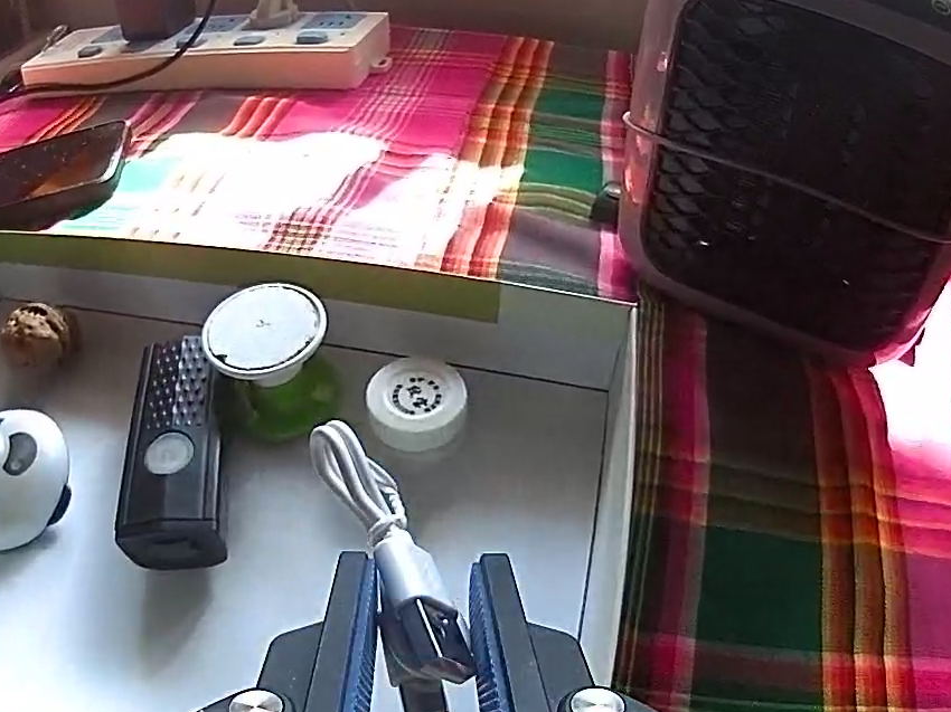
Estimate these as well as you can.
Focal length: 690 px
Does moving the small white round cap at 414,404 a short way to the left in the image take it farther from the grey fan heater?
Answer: yes
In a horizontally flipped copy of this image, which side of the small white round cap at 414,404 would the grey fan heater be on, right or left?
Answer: left
